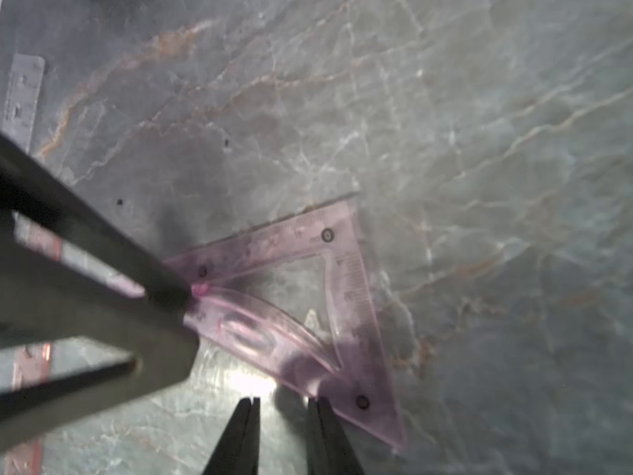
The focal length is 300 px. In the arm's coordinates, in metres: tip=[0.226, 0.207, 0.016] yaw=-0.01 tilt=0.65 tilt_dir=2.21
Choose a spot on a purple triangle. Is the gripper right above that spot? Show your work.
Purple triangle: pixel (267, 338)
Where the gripper would land: (291, 407)
Offset right in the picture: about -0.008 m
Offset up in the picture: about 0.020 m
Picture right, in the arm's axes = (cos(yaw), sin(yaw)) = (cos(-0.01), sin(-0.01)) = (1.000, -0.010)
Picture up, in the arm's axes = (-sin(yaw), cos(yaw)) = (0.010, 1.000)
Move = offset right * picture right + offset up * picture up = -0.008 * (1.000, -0.010) + 0.020 * (0.010, 1.000) = (-0.008, 0.020) m
Target = tip + move = (0.226, 0.207) + (-0.008, 0.020) = (0.218, 0.227) m
Distance to move = sqrt((-0.008)^2 + 0.020^2) = 0.022 m
Lined up (within 0.02 m)? 0.022 >= 0.02, so no
